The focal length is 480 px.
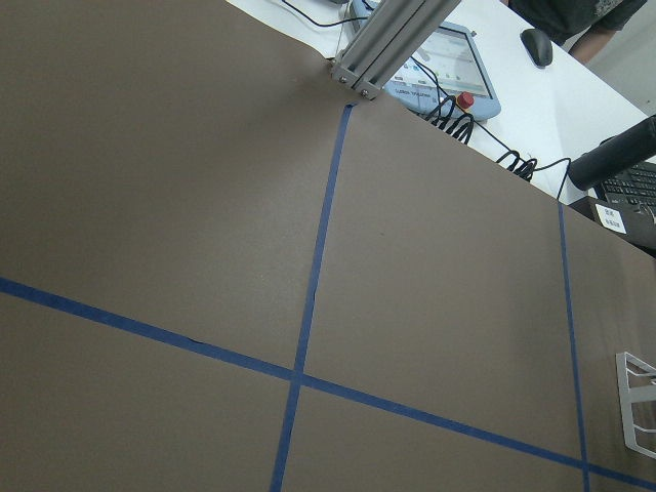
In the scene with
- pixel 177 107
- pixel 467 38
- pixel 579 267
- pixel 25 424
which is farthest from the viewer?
pixel 467 38

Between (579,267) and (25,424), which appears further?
(579,267)

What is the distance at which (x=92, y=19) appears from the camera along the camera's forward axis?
0.458 m

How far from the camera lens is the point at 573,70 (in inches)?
49.91

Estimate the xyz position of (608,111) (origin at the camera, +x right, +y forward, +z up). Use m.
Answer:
(0.753, 1.278, 0.370)

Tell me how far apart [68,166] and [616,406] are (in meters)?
0.712

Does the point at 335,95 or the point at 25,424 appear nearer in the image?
the point at 25,424

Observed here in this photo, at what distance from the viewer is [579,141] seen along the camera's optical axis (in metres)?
1.122

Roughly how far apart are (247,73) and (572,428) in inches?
22.52

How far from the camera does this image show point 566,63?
4.127 feet

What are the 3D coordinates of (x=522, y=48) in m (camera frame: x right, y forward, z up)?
(0.471, 1.158, 0.487)

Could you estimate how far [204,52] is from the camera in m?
0.513

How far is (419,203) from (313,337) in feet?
0.791

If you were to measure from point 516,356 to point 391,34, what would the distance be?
405 millimetres

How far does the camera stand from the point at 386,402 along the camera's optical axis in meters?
0.462

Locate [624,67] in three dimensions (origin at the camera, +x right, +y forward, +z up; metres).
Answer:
(1.346, 2.154, 0.826)

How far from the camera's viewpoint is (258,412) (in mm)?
396

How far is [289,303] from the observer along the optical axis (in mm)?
449

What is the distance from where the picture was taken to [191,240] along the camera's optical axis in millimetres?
424

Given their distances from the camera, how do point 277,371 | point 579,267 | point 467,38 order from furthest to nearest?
point 467,38 > point 579,267 > point 277,371

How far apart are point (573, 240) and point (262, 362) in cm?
56.4

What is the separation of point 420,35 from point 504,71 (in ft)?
2.080

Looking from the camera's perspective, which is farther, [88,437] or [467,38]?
[467,38]
